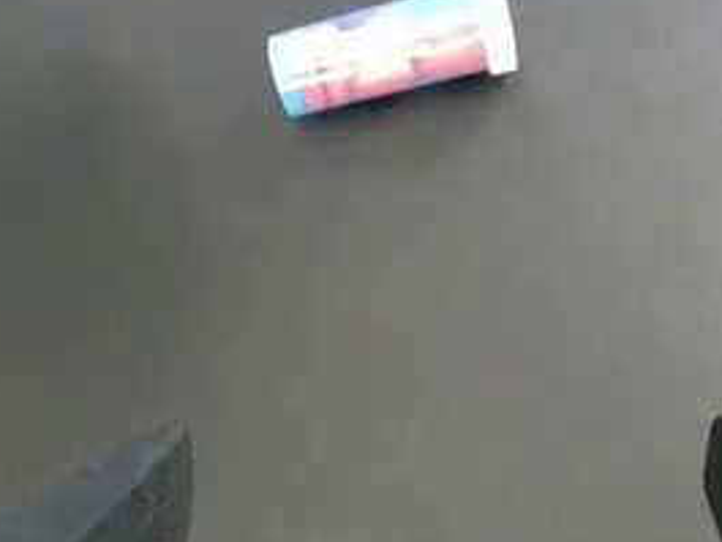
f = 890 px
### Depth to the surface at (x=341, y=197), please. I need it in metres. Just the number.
0.237

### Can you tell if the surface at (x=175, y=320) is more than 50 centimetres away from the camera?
No

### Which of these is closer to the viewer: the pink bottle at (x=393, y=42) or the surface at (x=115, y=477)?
surface at (x=115, y=477)

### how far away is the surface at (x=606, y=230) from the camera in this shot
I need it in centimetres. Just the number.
21.8

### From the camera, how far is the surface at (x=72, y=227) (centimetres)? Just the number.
25.1

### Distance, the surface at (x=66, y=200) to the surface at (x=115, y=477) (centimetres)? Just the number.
18.2

